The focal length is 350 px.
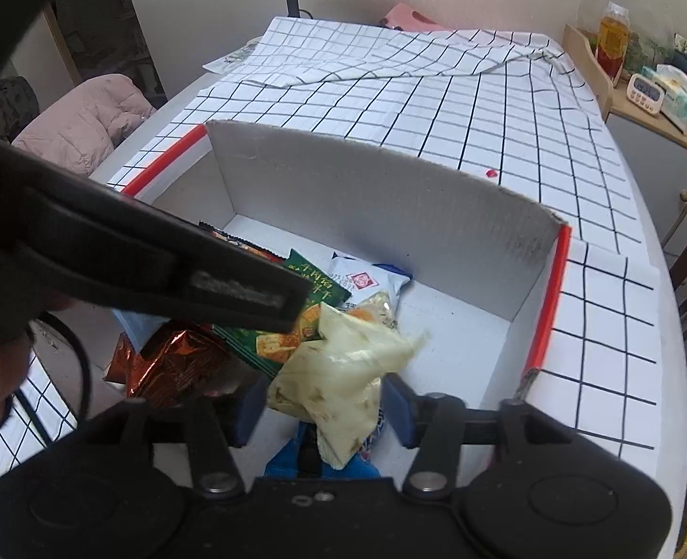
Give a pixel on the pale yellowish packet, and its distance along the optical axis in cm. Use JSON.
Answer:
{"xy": [336, 377], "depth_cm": 16.4}

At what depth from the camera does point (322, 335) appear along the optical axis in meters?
0.190

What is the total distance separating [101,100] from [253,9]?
519mm

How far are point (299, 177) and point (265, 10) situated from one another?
855 mm

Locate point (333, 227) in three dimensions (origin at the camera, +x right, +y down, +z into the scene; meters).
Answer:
(-0.008, -0.042, 0.288)

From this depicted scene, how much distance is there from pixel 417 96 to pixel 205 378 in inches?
18.91

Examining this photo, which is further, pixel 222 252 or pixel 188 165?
pixel 188 165

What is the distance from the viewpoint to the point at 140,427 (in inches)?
2.72

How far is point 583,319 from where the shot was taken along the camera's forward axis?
250 mm

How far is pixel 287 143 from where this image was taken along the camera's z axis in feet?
0.804

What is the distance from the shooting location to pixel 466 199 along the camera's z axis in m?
0.203

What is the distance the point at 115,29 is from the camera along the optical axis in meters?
2.162

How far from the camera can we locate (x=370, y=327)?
18.0cm

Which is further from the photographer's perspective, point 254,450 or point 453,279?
point 453,279

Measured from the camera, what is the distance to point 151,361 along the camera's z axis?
190 millimetres

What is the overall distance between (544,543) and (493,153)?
42.8 centimetres

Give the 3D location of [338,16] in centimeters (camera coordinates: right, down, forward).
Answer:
(-0.3, -70.3, 75.8)

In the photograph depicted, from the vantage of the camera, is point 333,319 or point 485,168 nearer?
point 333,319
